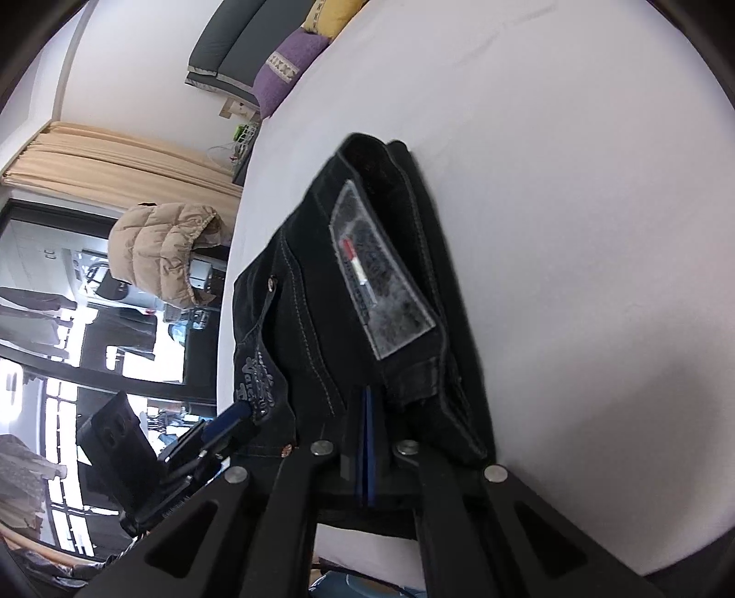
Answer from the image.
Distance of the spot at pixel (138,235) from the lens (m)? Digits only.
1.018
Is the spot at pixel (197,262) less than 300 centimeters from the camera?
Yep
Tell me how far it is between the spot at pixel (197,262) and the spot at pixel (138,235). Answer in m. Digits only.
0.455
